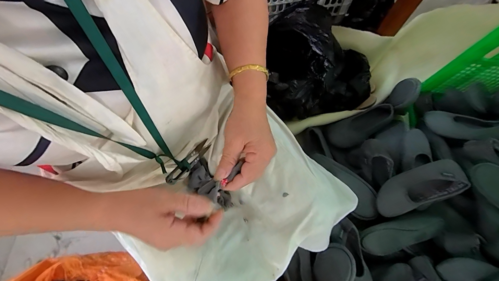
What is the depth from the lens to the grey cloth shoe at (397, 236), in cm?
63.5
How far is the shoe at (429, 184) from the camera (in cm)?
62.2
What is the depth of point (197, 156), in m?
0.386
